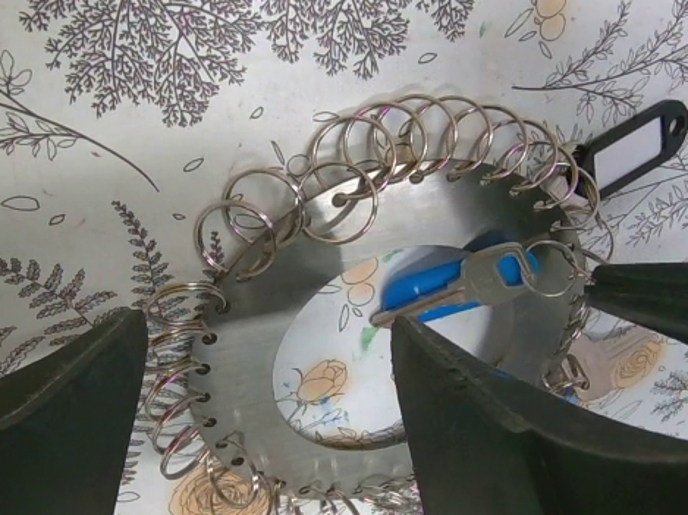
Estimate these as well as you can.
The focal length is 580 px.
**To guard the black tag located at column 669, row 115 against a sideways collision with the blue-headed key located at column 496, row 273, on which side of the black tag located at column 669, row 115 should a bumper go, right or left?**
Left

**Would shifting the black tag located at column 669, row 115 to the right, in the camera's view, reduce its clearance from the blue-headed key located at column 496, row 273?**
No

